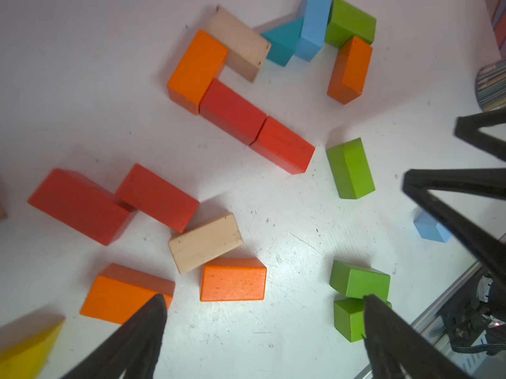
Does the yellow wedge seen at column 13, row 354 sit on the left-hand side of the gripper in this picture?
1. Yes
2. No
1.

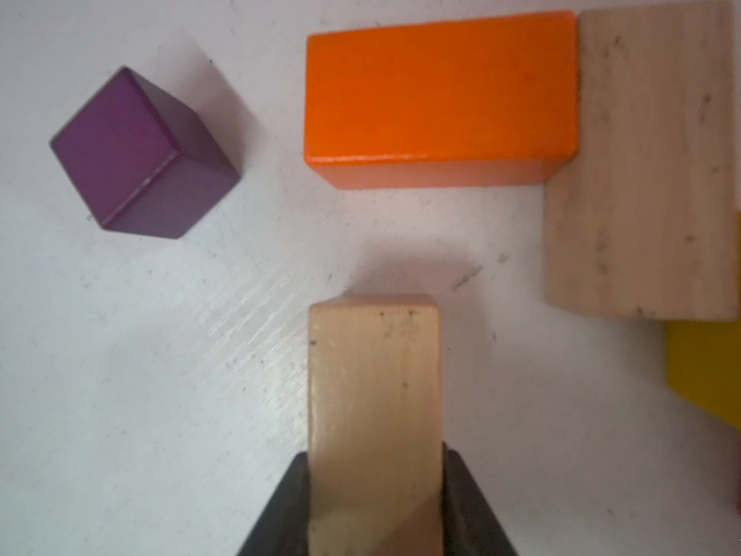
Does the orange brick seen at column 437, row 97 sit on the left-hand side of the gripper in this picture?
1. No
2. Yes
1.

